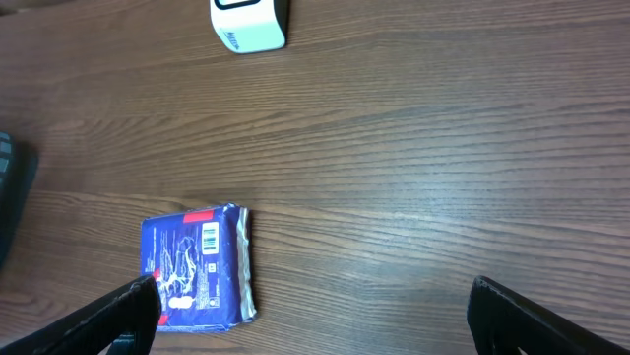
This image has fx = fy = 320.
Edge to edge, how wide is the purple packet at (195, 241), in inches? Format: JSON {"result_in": 4.8}
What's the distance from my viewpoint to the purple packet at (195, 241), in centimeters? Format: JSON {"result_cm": 34.4}
